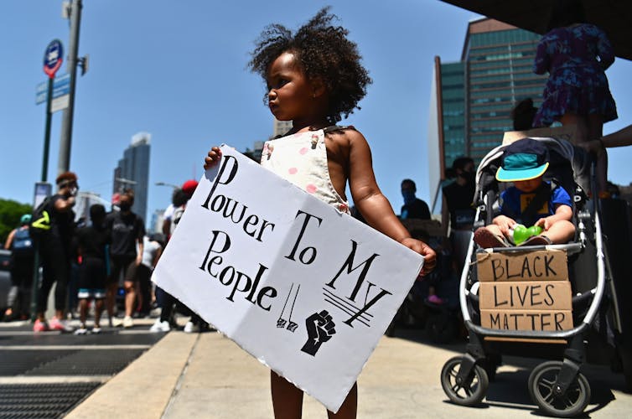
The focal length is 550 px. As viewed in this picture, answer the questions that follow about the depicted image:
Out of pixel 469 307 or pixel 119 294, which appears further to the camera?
pixel 119 294

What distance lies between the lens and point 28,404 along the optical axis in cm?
291

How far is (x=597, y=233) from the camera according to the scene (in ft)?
9.67

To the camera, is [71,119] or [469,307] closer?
[469,307]

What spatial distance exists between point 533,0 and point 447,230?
9.13ft

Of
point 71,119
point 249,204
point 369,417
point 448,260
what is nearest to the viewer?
point 249,204

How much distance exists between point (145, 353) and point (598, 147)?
3.87m

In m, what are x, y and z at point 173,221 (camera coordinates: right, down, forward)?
(-1.39, 0.12, 5.36)

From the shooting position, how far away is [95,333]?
6711mm

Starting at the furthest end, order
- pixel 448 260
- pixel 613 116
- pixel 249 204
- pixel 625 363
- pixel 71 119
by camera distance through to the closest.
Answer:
1. pixel 71 119
2. pixel 448 260
3. pixel 613 116
4. pixel 625 363
5. pixel 249 204

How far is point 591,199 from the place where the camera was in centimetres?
310

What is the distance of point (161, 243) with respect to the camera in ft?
26.8

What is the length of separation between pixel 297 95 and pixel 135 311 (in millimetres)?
9974

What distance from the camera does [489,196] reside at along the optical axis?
346cm

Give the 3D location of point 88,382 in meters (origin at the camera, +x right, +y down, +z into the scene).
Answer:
(-1.45, 1.10, 3.49)

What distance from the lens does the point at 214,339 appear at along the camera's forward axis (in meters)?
5.86

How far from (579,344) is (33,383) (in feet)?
10.5

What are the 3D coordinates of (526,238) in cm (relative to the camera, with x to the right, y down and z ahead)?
(118, 16, 307)

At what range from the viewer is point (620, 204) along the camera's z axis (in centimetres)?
327

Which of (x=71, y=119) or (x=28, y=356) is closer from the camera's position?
(x=28, y=356)

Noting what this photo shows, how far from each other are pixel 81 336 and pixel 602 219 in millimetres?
5617

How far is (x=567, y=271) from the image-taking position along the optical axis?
9.37 ft

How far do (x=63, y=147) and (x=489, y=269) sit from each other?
9441 millimetres
